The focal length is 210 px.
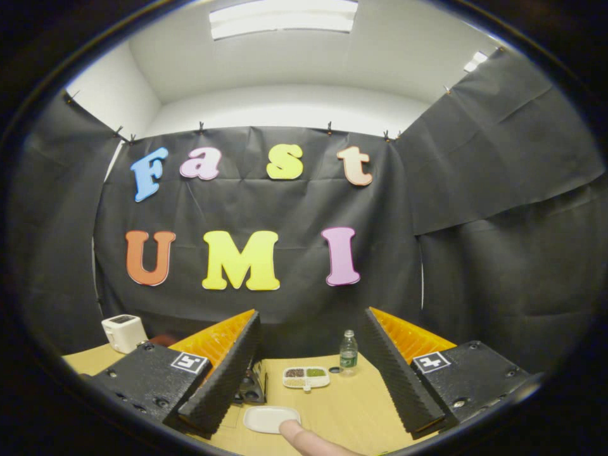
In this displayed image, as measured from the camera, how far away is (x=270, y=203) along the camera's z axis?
3.223 ft

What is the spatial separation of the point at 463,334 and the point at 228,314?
1.03 meters

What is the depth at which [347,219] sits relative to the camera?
3.240ft

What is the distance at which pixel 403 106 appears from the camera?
4.766 feet

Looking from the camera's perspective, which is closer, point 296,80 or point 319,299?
point 319,299

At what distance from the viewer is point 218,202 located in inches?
37.38

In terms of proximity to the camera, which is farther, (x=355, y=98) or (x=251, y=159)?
(x=355, y=98)

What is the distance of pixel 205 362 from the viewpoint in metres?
0.06

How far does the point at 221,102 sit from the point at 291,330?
6.054ft

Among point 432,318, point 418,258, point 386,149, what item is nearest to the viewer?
point 432,318

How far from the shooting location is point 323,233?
95.5cm

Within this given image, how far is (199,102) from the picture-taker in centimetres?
123.7

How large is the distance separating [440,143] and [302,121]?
891mm

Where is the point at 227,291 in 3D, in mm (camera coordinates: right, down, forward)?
(-346, 321, 826)

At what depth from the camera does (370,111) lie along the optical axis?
4.455ft

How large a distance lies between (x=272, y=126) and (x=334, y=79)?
1227mm

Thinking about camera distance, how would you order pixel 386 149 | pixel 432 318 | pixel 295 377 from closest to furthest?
pixel 295 377, pixel 432 318, pixel 386 149

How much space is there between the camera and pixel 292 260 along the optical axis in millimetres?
911

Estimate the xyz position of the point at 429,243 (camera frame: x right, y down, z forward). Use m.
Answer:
(0.618, 0.084, 0.868)

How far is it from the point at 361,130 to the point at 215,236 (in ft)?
3.96

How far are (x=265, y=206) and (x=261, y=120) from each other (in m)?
0.75

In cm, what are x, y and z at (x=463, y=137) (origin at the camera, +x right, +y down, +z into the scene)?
(69.0, -45.3, 58.7)
